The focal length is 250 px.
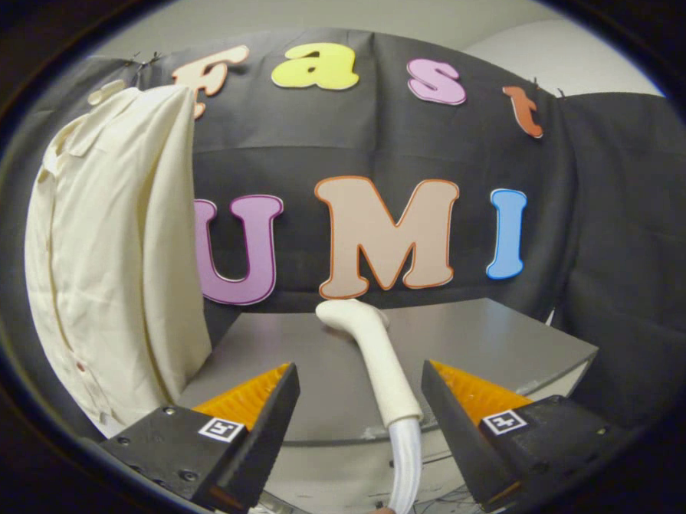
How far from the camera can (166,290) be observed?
20.1 cm

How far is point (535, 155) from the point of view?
23.15 inches

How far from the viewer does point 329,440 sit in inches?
6.13

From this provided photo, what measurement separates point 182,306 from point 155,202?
0.125 metres

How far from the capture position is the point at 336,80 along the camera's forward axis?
1.645 ft

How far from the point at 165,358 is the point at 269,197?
43.0cm

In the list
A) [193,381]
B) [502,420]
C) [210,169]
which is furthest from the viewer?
[210,169]

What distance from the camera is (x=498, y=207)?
605 mm

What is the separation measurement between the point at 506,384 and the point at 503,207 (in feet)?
1.957

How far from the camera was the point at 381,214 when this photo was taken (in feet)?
1.850

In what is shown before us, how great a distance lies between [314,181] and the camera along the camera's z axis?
0.535m

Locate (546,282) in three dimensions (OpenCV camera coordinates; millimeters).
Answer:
(712, 98, 665)

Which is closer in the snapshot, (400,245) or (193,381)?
(193,381)

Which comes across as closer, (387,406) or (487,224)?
(387,406)

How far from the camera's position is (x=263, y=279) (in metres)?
0.578

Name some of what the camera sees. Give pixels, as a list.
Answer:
- black cloth wall (616,231)
- translucent white hose (408,464)
- cream button-front shirt (111,253)

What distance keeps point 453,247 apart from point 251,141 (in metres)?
0.588

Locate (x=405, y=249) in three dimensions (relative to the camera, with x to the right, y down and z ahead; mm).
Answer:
(151, -22, 590)
